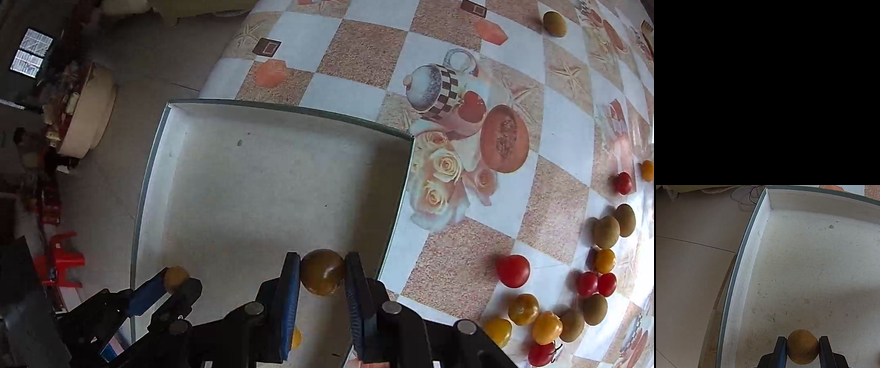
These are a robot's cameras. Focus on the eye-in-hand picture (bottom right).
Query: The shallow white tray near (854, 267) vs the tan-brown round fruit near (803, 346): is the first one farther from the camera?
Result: Yes.
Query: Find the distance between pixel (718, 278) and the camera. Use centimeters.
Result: 86.7 cm.
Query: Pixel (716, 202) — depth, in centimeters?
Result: 110.4 cm.
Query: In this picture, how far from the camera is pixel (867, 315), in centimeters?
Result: 12.3 cm.
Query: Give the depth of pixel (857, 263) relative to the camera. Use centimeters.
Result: 14.2 cm.
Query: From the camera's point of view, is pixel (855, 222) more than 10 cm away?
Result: Yes.
